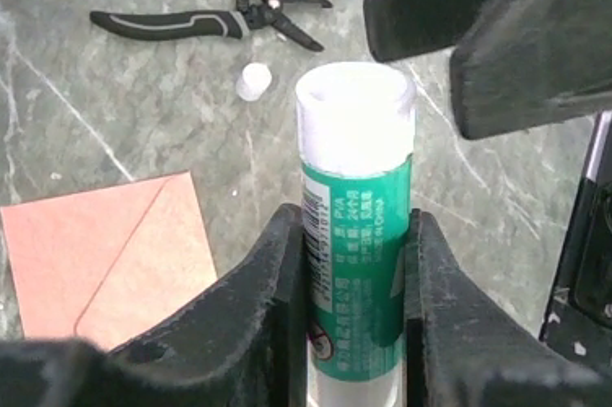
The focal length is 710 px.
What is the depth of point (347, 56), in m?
0.550
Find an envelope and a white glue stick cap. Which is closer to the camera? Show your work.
Envelope: pixel (111, 264), depth ≈ 41.1 cm
White glue stick cap: pixel (256, 78), depth ≈ 48.3 cm
Comparison: 41.1 < 48.3
Closer to the camera: envelope
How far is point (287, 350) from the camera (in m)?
0.078
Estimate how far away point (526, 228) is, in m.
0.568
